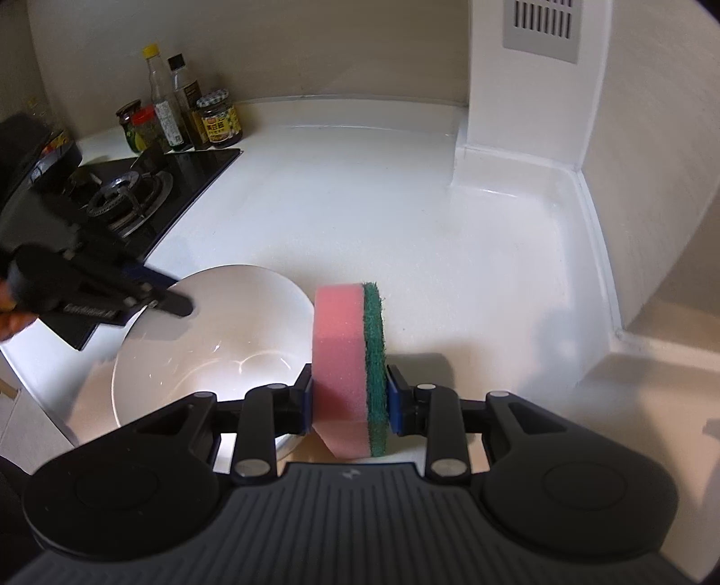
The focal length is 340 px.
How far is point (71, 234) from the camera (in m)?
0.17
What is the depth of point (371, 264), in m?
0.32
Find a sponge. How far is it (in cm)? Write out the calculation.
Pixel: (348, 344)
Opposite edges: (312, 371), (384, 370)
Span in pixels = sqrt((384 - 312)^2 + (371 - 370)^2) = 72 px
Real span: about 2.7 cm
Distance from the camera = focal length * real span / span in pixels = 340 * 2.7 / 72 = 12.8 cm
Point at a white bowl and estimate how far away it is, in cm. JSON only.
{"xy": [246, 336], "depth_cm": 26.4}
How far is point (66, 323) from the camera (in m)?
0.32
